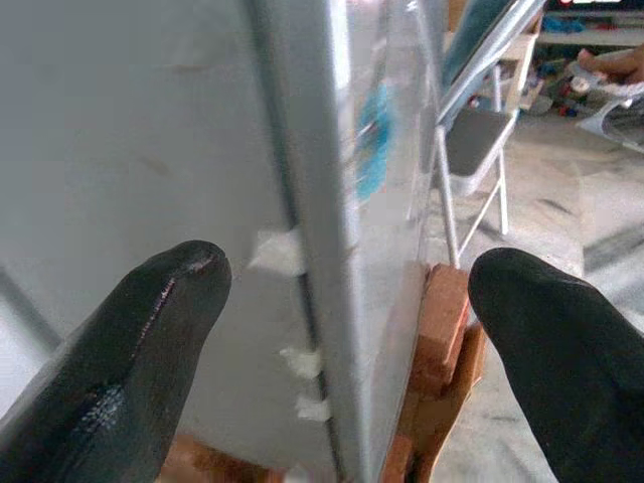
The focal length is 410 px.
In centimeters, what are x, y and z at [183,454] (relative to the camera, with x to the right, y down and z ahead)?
(-23.3, 34.7, 66.2)

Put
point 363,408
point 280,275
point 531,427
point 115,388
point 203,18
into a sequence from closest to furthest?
point 115,388, point 531,427, point 203,18, point 280,275, point 363,408

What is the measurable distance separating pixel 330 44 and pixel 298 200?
0.274 feet

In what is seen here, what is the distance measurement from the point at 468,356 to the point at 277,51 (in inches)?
32.52

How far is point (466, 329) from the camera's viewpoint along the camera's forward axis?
3.024 ft

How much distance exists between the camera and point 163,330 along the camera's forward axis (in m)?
0.067

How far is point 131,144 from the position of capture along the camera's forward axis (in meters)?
0.249

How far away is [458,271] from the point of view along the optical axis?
2.919ft

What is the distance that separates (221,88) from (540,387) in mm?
185

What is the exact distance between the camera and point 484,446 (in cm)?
79.6

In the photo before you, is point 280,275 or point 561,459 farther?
point 280,275

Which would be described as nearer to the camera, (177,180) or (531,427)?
(531,427)

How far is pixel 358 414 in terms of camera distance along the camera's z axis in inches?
15.15

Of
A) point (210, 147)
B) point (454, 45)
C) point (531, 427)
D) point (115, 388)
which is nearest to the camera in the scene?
point (115, 388)

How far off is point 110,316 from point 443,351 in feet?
2.541

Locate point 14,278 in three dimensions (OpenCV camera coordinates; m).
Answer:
(-0.391, 0.046, 0.508)

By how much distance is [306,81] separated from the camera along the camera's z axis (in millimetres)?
190

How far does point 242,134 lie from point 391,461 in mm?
692

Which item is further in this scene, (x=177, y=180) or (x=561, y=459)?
(x=177, y=180)

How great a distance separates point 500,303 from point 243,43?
0.158m

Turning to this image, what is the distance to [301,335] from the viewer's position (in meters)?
0.320

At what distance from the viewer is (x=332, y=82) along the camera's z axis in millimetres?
197

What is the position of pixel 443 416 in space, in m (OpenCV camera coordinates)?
(0.227, 0.341, 0.798)
